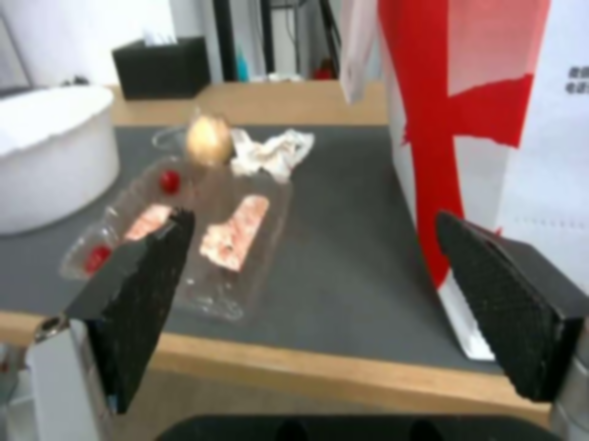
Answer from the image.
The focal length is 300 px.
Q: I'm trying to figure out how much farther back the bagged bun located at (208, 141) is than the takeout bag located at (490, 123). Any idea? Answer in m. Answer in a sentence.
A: That's about 0.300 meters.
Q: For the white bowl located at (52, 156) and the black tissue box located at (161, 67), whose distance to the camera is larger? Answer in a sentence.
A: The black tissue box, it's more distant.
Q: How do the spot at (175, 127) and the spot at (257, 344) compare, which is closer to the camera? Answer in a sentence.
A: The spot at (257, 344) is nearer.
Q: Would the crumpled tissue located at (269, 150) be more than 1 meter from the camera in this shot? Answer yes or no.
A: No
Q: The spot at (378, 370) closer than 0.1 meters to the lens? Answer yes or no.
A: No
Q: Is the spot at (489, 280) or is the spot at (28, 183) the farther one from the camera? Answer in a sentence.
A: The more distant is the spot at (28, 183).
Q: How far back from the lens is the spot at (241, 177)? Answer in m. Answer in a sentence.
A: It's about 0.459 meters away.
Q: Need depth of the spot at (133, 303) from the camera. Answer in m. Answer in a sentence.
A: The depth is 0.083 meters.
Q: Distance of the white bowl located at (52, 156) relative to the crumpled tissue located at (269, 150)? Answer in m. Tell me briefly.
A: Just about 0.288 meters.
